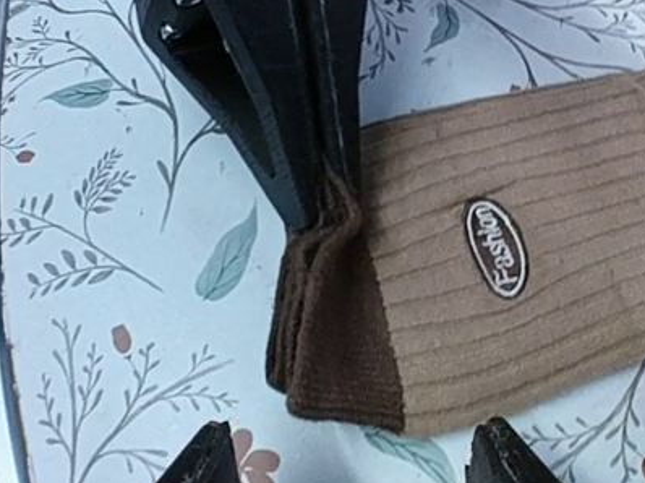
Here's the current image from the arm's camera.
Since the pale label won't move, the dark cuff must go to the right in the image to meet it.
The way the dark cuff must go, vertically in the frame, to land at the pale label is up.
